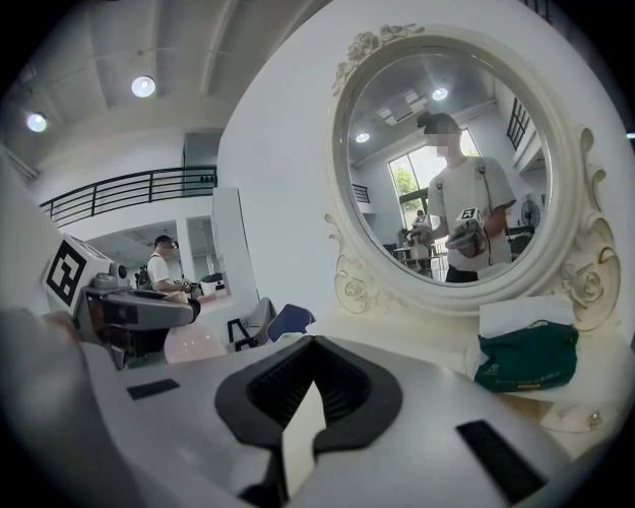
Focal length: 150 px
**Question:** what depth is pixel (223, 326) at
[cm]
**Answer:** 116.4 centimetres

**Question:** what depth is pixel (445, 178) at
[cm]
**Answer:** 22.7 centimetres

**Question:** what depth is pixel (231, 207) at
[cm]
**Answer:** 135.4 centimetres

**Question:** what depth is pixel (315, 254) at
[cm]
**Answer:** 55.6 centimetres

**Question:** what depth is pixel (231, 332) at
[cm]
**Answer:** 116.3 centimetres

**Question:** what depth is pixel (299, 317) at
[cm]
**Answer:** 72.9 centimetres

